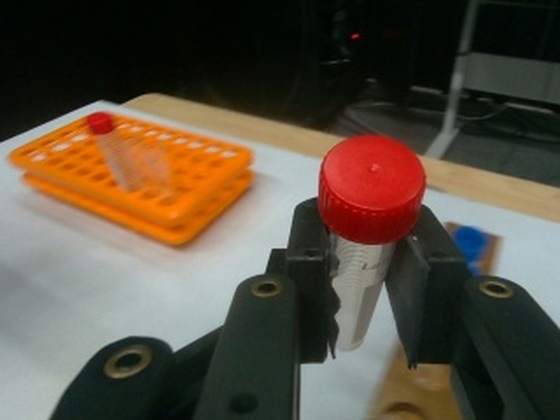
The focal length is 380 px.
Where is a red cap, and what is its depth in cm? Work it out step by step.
Position in the image: (371, 174)
Opposite edges: (362, 243), (379, 137)
Apparent span = √((379 − 362)² + (243 − 137)²) = 107 px
Physical span ≈ 2.4 cm
Depth = focal length × physical span / apparent span = 380 × 2.4 / 107 = 8.5 cm
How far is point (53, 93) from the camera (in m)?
1.149
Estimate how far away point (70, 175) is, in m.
0.367
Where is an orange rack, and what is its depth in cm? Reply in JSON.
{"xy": [168, 209], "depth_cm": 32.2}
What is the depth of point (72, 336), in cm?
28.2
